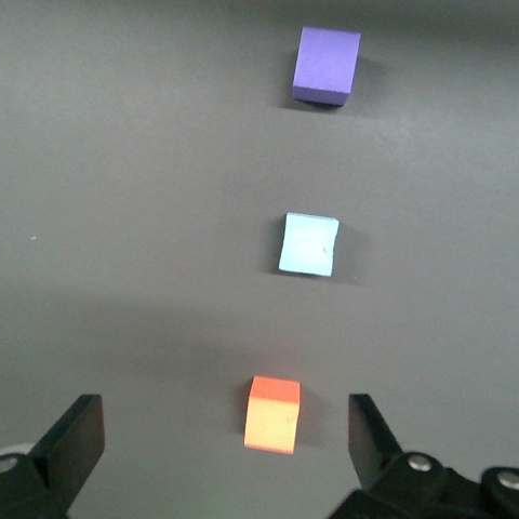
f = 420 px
Prompt: Quick check: width of the orange block seen at (275, 397)? In inches, please. Use a full sentence.
Response: In reality, the orange block seen at (275, 397) is 2.3 inches wide.

Prompt: Longest side of the orange block seen at (275, 397) — how long? In inches, please. Use a full sentence.
Response: The length of the orange block seen at (275, 397) is about 3.3 inches.

Prompt: between the purple block seen at (327, 56) and the orange block seen at (275, 397) which is further from camera
Use a full sentence.
Response: Comparing the purple block seen at (327, 56) with the orange block seen at (275, 397), the object at greater depth is the orange block.

